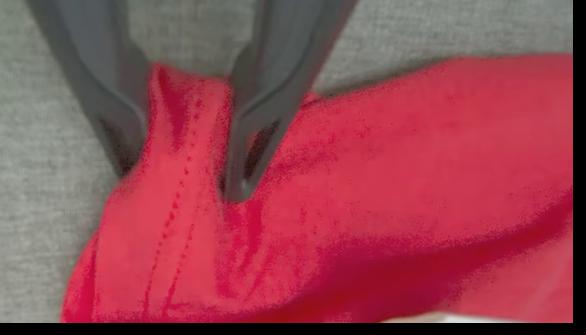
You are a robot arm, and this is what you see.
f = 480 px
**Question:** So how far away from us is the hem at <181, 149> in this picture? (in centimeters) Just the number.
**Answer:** 8.8

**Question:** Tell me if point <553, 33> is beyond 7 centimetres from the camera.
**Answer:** Yes

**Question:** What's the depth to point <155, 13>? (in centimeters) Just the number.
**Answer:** 8.7

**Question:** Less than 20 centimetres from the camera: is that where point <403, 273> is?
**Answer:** Yes

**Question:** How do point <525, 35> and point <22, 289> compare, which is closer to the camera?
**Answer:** point <22, 289>

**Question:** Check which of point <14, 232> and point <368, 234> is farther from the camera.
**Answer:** point <368, 234>

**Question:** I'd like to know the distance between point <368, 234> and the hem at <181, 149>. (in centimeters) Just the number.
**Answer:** 5.8

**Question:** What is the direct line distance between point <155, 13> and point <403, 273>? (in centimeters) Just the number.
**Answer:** 8.8

